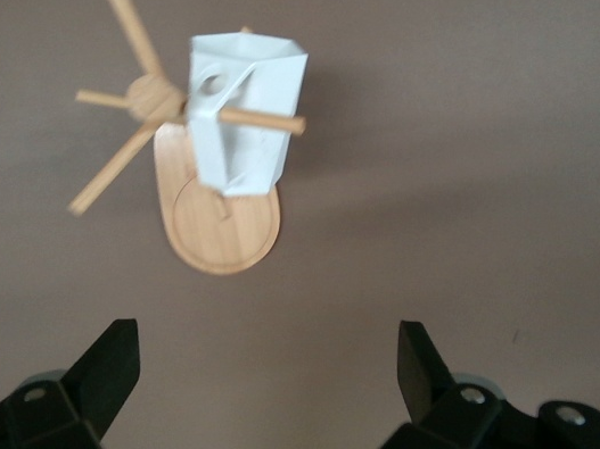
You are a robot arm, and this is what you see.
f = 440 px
the light bamboo mug-tree rack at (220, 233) lateral offset from jaws	3.2 inches left
forward gap from the gripper tips along the gripper's axis to the light bamboo mug-tree rack	14.4 inches
